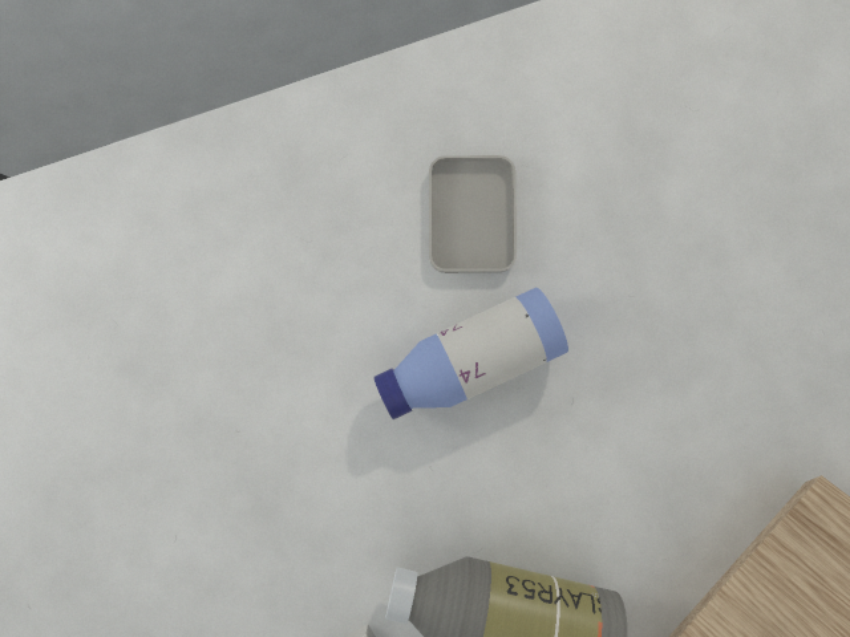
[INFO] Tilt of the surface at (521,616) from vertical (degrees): 63°
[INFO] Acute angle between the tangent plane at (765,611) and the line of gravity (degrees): 66°
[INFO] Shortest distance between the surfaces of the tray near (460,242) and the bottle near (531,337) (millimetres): 21 millimeters
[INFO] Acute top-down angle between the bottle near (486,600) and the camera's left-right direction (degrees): 13°
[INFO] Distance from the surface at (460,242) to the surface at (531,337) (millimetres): 89 millimeters
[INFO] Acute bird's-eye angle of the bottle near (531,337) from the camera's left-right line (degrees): 25°
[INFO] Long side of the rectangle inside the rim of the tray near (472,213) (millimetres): 74 millimeters
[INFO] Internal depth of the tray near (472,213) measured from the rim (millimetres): 8 millimeters
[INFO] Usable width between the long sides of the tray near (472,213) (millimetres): 54 millimeters
